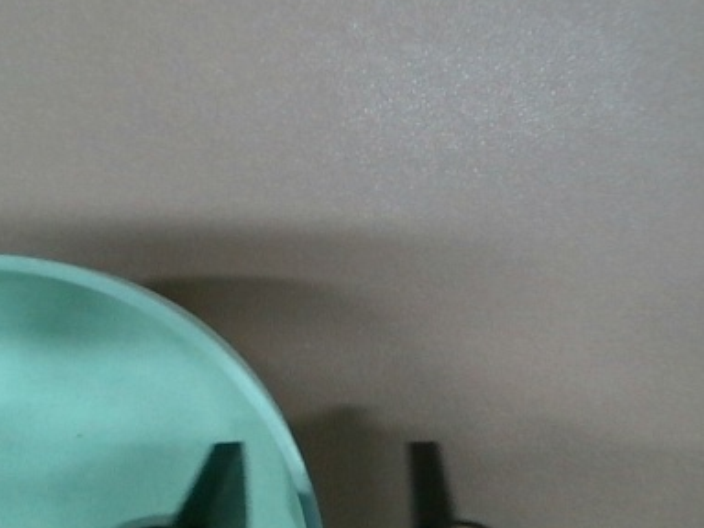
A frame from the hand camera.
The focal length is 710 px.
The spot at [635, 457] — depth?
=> 20.3 cm
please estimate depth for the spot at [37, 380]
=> 19.3 cm
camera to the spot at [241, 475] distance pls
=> 16.1 cm
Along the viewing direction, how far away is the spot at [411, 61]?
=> 18.8 cm
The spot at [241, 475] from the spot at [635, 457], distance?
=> 11.3 cm
